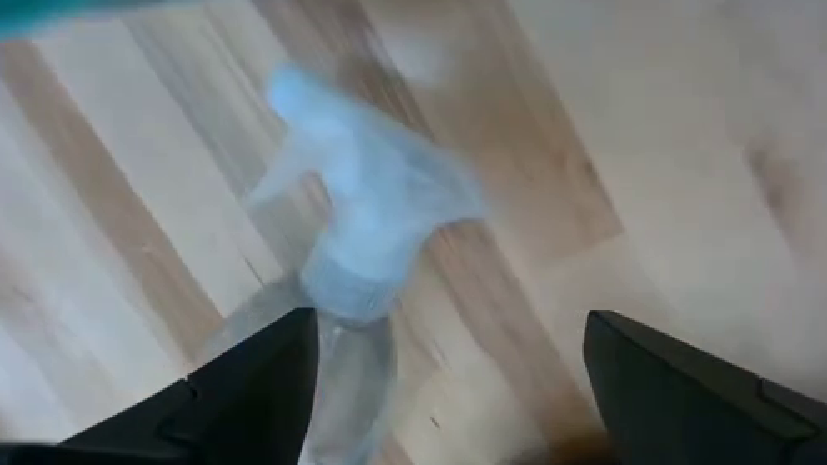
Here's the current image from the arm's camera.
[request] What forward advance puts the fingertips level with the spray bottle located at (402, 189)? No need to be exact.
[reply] 4 in in the pointing direction.
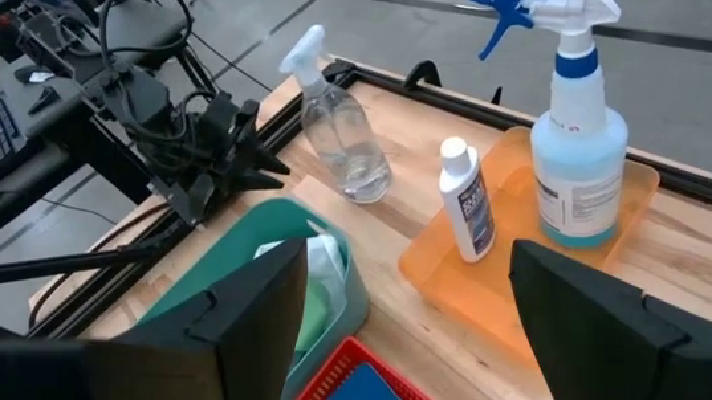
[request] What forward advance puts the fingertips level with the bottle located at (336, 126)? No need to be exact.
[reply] 16 in in the pointing direction.
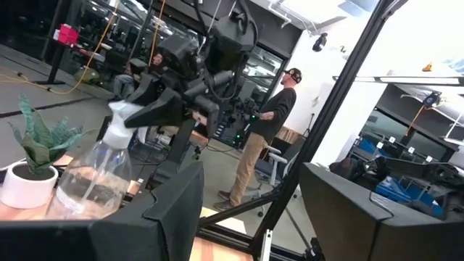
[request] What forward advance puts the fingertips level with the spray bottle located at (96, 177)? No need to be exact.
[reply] 6 in in the pointing direction.
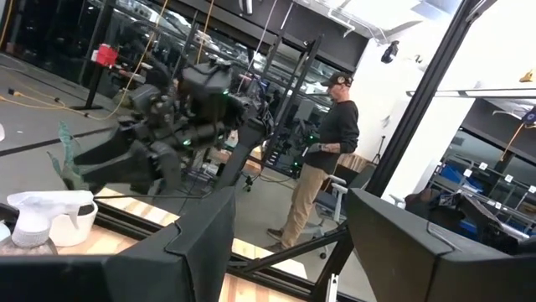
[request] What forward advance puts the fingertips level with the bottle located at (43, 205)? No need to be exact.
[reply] 7 in in the pointing direction.
